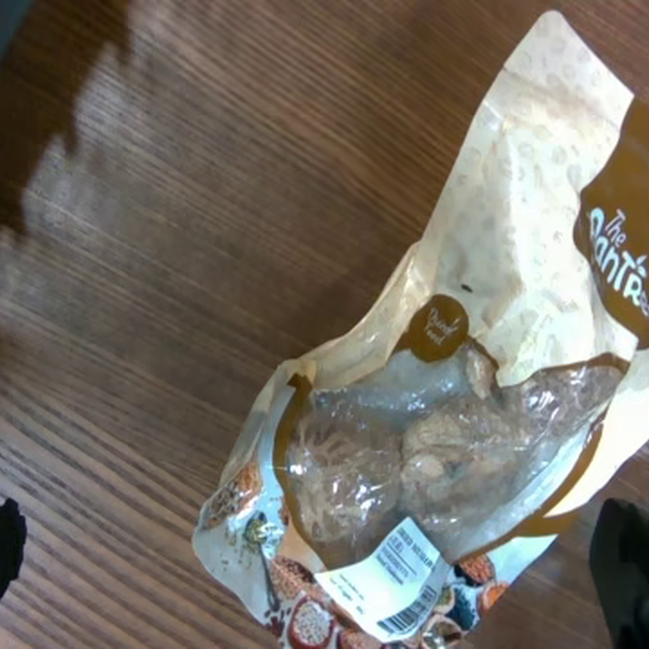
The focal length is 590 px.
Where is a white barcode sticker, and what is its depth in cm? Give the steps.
Pixel: (386, 588)
Endpoints: (352, 615), (435, 548)
Apparent size = √((435 − 352)² + (615 − 548)²) = 107 px
True size ≈ 3.7 cm
Distance from the camera = focal length × true size ÷ apparent size = 590 × 3.7 ÷ 107 = 20.4 cm
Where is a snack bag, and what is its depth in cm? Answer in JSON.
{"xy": [435, 435], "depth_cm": 18.7}
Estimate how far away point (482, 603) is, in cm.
22.5
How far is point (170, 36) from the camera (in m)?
0.202
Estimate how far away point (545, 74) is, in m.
0.184
